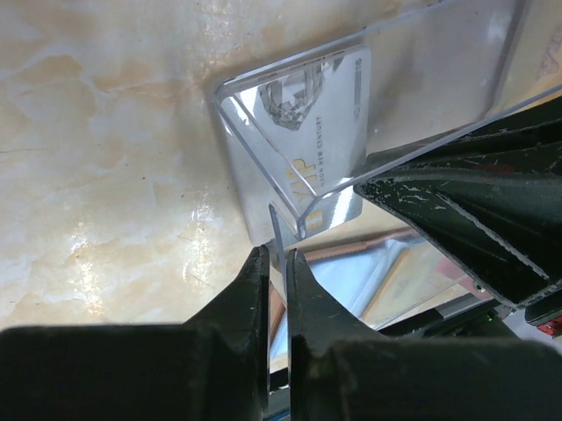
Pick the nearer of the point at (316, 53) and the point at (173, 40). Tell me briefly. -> Should be the point at (173, 40).
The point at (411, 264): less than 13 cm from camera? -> no
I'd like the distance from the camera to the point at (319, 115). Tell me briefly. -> Maybe 14.2 cm.
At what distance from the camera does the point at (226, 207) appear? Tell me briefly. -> About 16.1 cm from the camera.
